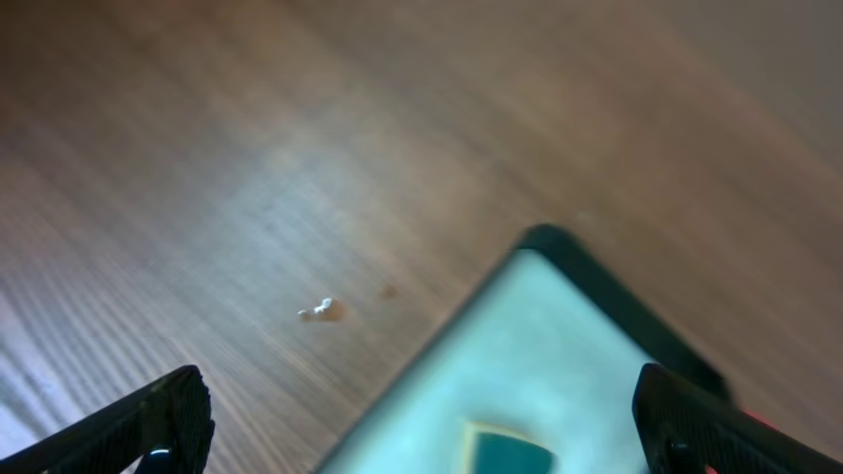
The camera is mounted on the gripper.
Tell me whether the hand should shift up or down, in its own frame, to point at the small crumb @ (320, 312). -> down
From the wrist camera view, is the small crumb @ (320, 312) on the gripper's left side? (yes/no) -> Yes.
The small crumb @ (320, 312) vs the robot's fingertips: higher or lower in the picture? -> Higher.
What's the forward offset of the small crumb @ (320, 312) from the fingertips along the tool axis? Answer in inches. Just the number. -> 6.7
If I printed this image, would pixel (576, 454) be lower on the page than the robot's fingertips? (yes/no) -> Yes.
